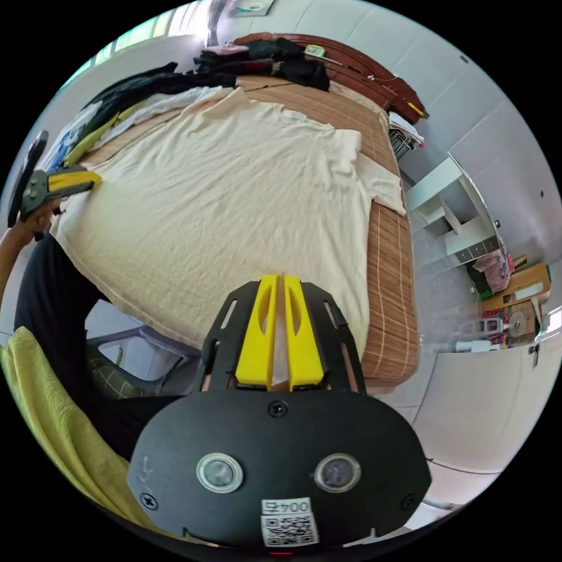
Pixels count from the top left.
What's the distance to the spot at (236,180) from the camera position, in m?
0.256 m
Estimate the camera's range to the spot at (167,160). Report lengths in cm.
23.0 cm
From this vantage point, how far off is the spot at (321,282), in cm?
22.4 cm
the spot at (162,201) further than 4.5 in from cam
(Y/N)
Y
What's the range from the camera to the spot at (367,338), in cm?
20.4 cm
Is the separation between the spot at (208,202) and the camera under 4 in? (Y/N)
N
